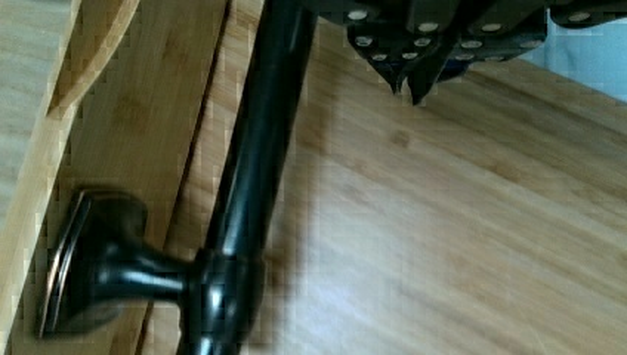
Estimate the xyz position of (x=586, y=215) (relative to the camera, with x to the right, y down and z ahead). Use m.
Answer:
(0.126, 0.020, 0.218)

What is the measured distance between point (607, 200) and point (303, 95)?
0.157 m

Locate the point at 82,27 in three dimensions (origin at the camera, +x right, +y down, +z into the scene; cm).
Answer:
(-7.9, -4.8, 15.1)

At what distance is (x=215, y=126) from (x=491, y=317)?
0.166m

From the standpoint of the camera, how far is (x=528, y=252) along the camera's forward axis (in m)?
0.218

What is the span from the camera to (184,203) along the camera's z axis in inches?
9.21

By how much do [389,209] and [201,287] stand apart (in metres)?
0.106

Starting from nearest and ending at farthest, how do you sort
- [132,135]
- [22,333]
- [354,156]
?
[22,333] < [132,135] < [354,156]

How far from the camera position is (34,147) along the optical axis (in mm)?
141

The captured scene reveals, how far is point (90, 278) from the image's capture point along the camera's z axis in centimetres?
14.8

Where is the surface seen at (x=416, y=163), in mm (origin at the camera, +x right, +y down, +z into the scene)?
(48, -5, 230)

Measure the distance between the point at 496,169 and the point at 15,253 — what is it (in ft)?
0.656

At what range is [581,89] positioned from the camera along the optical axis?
227 millimetres

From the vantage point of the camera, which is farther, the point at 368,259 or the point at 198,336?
the point at 368,259

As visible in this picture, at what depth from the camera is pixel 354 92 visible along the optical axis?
239mm

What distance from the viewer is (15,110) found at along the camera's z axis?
24.2 centimetres

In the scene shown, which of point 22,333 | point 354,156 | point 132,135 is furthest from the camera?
point 354,156

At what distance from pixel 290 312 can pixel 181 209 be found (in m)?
0.076

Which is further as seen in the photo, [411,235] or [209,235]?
[411,235]

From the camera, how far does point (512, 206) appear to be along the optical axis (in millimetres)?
222

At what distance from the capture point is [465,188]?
22.5cm

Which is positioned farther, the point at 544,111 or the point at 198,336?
the point at 544,111
